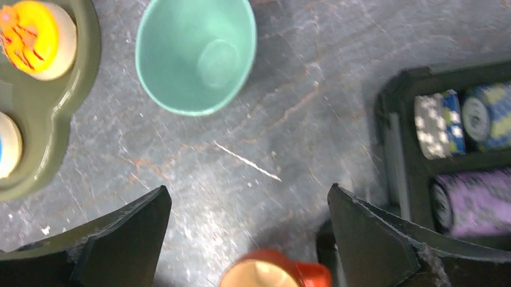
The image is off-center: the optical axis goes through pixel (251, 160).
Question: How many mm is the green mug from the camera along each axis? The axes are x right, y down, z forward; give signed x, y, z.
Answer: (-45, -104, 238)

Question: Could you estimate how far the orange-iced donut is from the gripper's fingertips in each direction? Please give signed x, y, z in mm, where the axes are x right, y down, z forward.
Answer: (-185, -134, 97)

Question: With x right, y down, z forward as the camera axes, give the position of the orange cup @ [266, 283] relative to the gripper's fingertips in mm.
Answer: (12, 72, 58)

